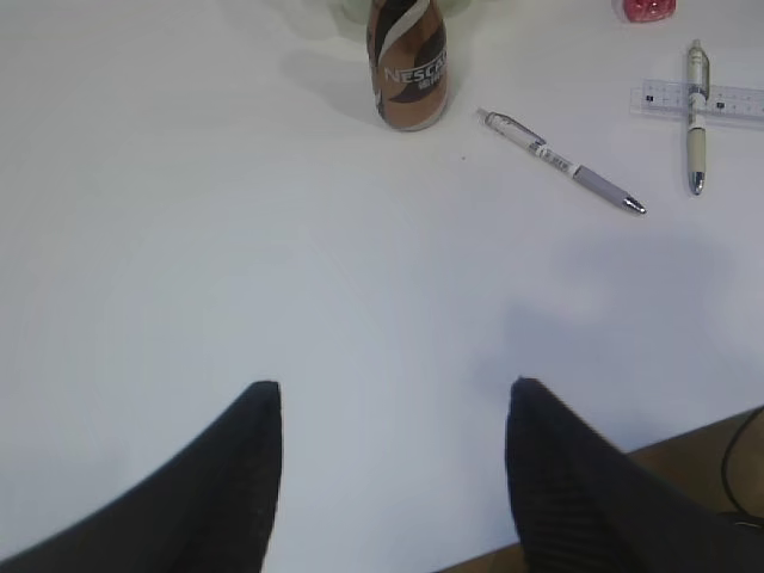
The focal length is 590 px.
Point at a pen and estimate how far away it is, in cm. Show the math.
Pixel: (503, 124)
Edge pixels: (478, 109), (644, 213)
Size in pixels = sqrt((644 - 478)^2 + (213 - 109)^2) = 196 px
True size: about 15.1 cm
Depth = focal length * true size / size in pixels = 590 * 15.1 / 196 = 45.5 cm
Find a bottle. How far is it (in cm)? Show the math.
Pixel: (407, 30)
Edge pixels: (370, 66), (445, 64)
Size in pixels = sqrt((445 - 370)^2 + (66 - 64)^2) = 75 px
True size: about 5.4 cm
Depth = focal length * true size / size in pixels = 590 * 5.4 / 75 = 42.5 cm
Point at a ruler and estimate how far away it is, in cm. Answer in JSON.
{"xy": [733, 106], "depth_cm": 43.9}
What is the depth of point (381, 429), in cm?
36.9
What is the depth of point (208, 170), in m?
0.476
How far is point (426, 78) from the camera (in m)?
0.421
